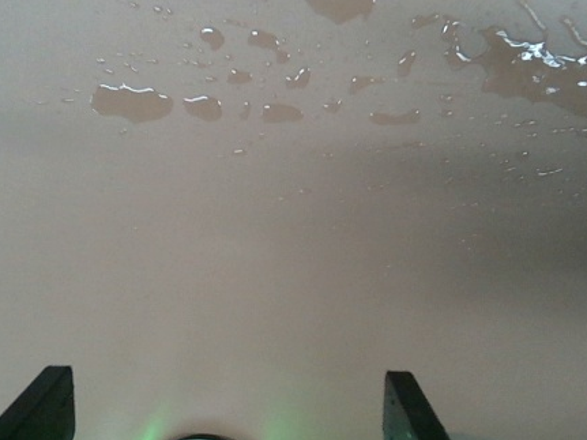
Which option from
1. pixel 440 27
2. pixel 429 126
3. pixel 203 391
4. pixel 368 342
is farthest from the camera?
pixel 203 391

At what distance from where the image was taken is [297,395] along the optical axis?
0.612 m

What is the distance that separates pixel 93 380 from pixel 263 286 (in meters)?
0.248

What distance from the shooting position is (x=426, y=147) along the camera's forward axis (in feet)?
1.546

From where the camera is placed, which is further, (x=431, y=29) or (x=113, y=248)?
(x=113, y=248)

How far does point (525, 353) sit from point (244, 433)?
332 millimetres

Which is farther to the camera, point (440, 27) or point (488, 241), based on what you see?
point (488, 241)

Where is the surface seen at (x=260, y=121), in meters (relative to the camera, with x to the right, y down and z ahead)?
(-0.029, -0.087, 0.465)

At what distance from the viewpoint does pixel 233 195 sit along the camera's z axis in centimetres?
49.8

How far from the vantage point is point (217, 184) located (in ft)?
1.619

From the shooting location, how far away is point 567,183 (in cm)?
48.3

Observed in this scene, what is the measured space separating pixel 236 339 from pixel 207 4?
0.344 metres

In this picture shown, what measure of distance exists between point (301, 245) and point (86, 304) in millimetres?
245

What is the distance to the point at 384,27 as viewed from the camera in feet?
1.394

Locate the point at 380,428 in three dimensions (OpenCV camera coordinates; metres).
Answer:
(0.101, 0.243, 0.631)

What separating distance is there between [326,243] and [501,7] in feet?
0.829

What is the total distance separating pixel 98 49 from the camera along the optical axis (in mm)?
438

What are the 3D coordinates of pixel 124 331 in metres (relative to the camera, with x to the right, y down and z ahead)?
(-0.187, 0.124, 0.578)

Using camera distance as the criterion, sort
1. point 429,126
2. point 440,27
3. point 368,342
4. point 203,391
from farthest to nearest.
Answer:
point 203,391 > point 368,342 > point 429,126 > point 440,27

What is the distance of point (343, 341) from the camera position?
0.573 meters

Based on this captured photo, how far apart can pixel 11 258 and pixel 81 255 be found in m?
0.078

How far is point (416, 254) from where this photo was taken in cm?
52.1

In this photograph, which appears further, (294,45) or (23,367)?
(23,367)
